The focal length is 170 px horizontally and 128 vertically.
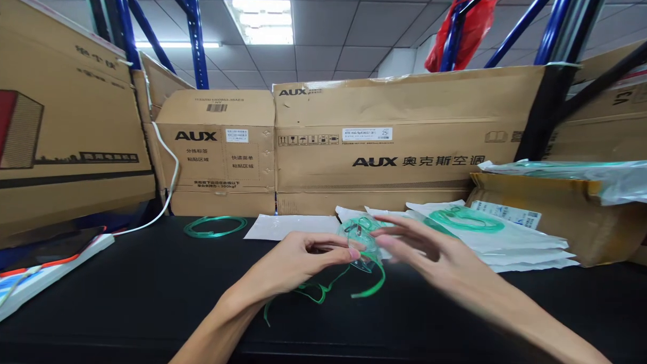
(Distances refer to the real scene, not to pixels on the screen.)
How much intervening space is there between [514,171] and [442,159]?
14.3 cm

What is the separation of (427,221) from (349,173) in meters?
0.284

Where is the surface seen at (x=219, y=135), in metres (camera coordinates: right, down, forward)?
(-0.310, -0.182, 0.466)

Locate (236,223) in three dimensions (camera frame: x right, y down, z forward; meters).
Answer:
(-0.260, 0.165, 0.469)

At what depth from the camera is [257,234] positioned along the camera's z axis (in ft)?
1.281

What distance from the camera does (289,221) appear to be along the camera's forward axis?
1.669 feet

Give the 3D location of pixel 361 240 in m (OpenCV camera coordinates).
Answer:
(0.050, 0.104, 0.234)

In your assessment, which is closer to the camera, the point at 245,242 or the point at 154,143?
the point at 245,242

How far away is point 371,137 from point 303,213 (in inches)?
14.68

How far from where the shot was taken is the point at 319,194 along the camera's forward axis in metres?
0.541

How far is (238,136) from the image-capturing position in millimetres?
472

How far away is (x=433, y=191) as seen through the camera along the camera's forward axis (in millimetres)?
580

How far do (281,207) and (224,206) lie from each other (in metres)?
0.188

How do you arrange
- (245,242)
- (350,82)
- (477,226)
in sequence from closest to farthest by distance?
(245,242)
(477,226)
(350,82)

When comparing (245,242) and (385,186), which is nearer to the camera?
(245,242)

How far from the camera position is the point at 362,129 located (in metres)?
0.508

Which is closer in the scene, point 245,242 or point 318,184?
point 245,242

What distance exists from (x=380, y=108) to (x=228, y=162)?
0.494 metres

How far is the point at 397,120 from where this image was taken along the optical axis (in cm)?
51.3

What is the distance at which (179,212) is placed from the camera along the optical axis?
0.516 meters

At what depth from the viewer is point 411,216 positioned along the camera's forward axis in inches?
22.09

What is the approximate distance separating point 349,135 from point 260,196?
1.208 ft

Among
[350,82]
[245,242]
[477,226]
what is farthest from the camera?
[350,82]
